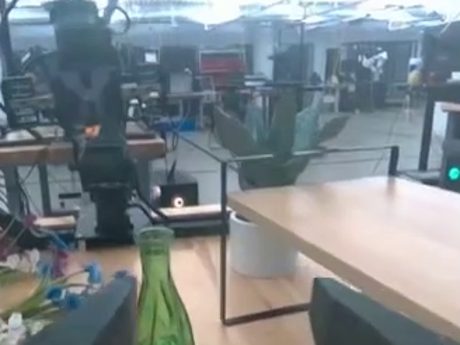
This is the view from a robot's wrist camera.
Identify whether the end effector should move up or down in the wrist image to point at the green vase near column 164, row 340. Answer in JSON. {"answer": "down"}
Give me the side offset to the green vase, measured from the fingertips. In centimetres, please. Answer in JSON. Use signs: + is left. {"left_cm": 2.7}
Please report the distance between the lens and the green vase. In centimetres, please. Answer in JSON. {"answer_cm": 41.5}
